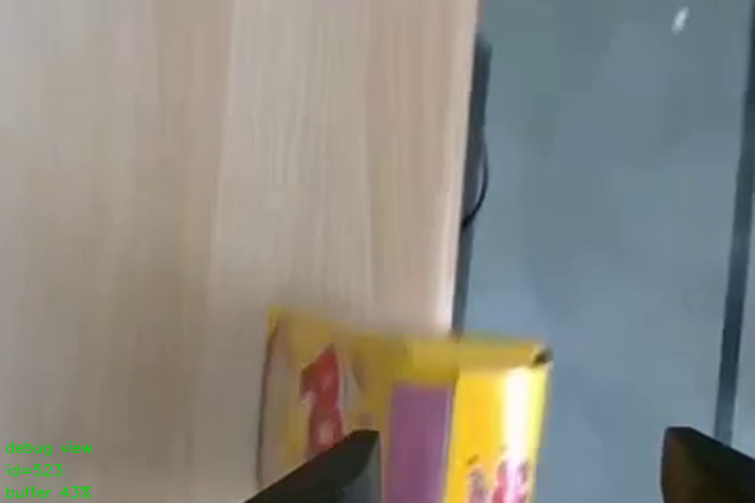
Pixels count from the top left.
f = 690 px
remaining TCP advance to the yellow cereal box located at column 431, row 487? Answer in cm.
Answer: 2.8
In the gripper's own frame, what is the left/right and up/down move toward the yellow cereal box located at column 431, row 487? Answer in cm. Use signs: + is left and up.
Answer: [1.8, -2.4]
